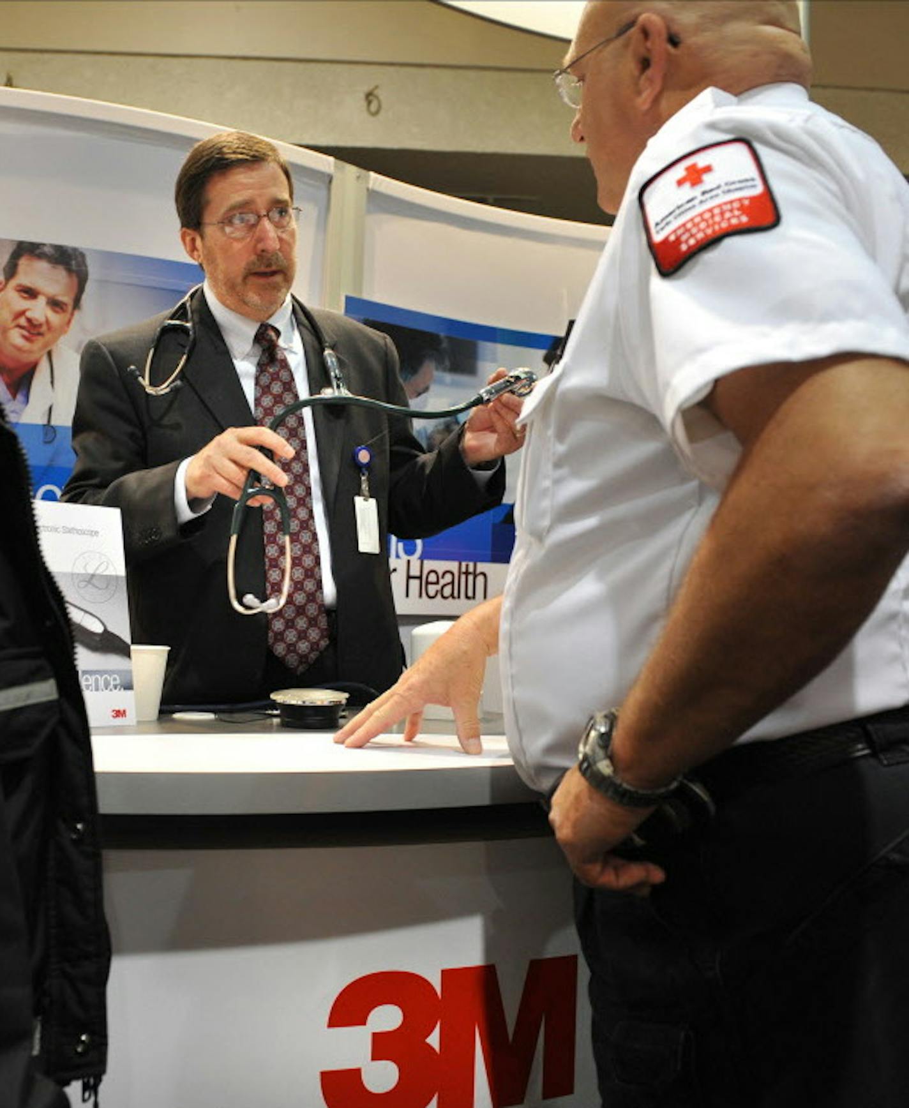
Input: I'm wondering whether the patterned red tie is less wide than 0.1 m. Answer in JSON.
Output: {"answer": true}
Input: Which object lies further away from the lens, the black round device on counter or the patterned red tie? Answer in JSON.
Output: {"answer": "patterned red tie"}
Input: Of the eyeglasses at x=574, y=83 and the wristwatch, which one is farther from the camera? Answer in JSON.
Output: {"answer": "eyeglasses"}
Input: Which object is physically larger, the eyeglasses at x=574, y=83 or the wristwatch? Answer in JSON.
Output: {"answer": "eyeglasses"}
